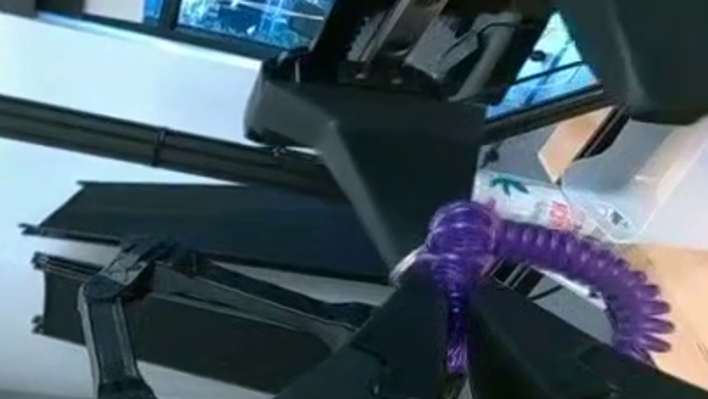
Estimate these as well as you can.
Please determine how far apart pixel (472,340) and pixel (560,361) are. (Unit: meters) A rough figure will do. 0.02 m
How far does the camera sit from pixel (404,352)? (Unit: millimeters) 73 mm
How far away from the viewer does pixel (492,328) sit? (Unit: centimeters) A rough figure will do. 8 cm
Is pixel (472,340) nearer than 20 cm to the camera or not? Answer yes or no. yes
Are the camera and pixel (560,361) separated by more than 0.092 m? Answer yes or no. no
